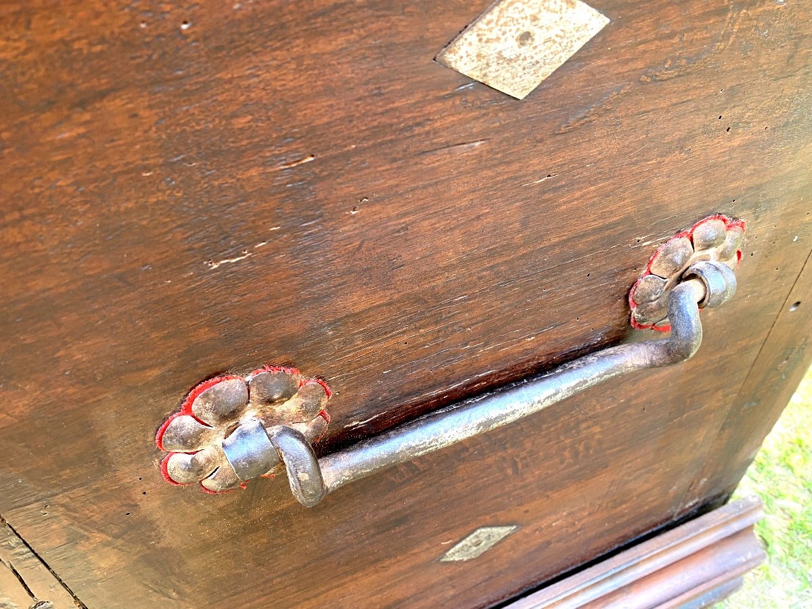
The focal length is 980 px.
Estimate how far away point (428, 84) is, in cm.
27.3
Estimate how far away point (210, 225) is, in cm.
27.0
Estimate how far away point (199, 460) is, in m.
0.316
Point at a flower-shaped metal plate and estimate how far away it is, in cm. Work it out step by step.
Position in the image: (233, 417)
Opposite edges: (162, 460), (322, 381)
Apparent span = √((322 - 162)² + (460 - 381)²) = 178 px
Real span ≈ 5.7 cm
Depth = focal length · real span / apparent span = 980 · 5.7 / 178 = 31.4 cm
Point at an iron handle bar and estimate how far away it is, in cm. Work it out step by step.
Position in the image: (507, 398)
Opposite edges: (292, 486), (734, 291)
Apparent span = √((734 - 292)² + (486 - 291)²) = 483 px
Real span ≈ 17.2 cm
Depth = focal length · real span / apparent span = 980 · 17.2 / 483 = 34.9 cm
